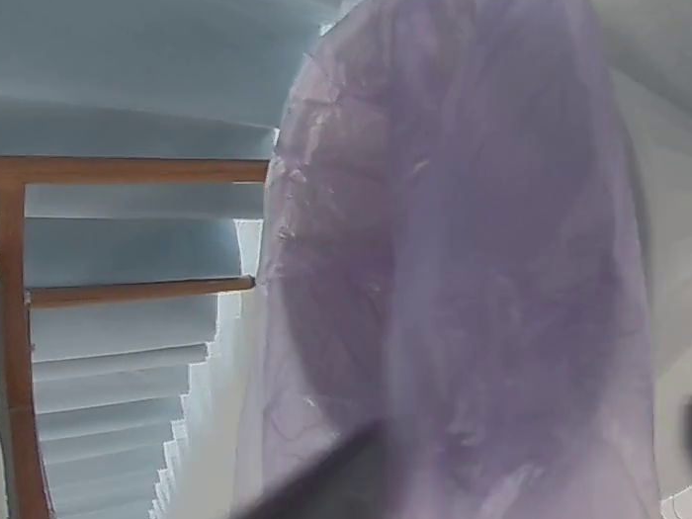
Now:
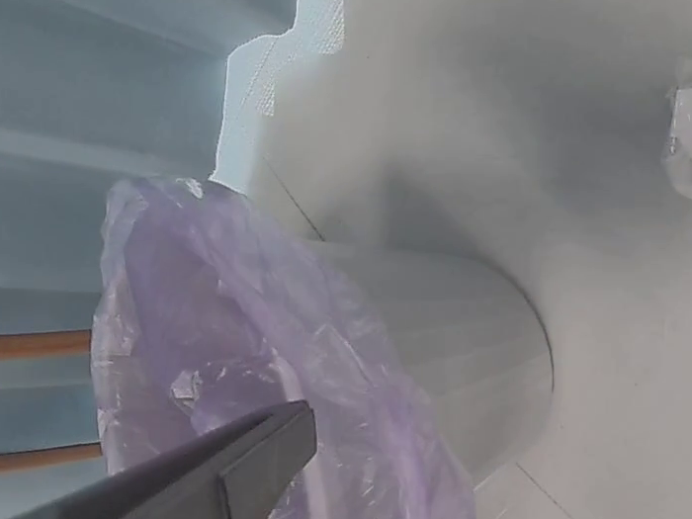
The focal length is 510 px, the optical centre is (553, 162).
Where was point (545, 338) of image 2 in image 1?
out of view
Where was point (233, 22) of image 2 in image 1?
out of view
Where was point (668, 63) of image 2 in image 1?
out of view
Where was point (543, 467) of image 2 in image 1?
out of view
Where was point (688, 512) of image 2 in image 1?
out of view
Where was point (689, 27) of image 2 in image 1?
out of view
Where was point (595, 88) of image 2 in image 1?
out of view
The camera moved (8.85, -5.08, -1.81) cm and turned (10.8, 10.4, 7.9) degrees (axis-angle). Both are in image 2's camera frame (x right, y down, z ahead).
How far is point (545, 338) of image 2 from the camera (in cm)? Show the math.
In image 1: out of view, so can't triangulate
Depth ≈ 37.3 cm
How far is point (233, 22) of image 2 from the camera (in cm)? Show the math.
In image 1: out of view, so can't triangulate
Depth ≈ 49.9 cm
